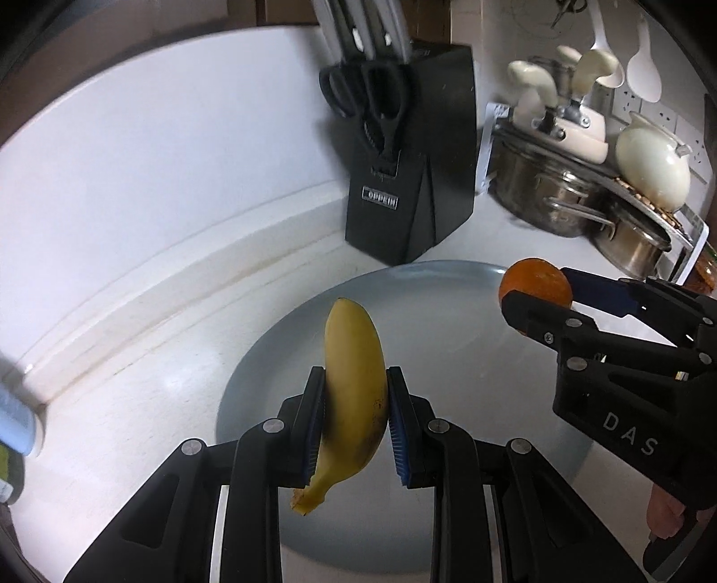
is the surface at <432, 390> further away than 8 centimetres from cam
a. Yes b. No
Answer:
a
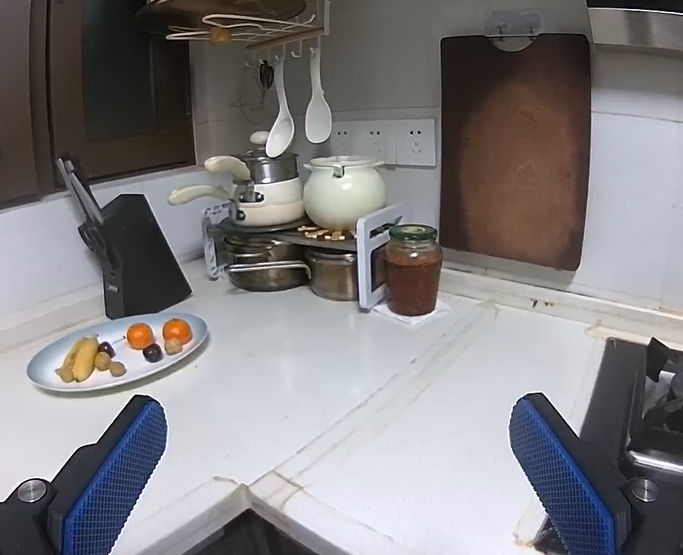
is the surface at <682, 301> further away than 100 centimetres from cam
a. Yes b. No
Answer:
b
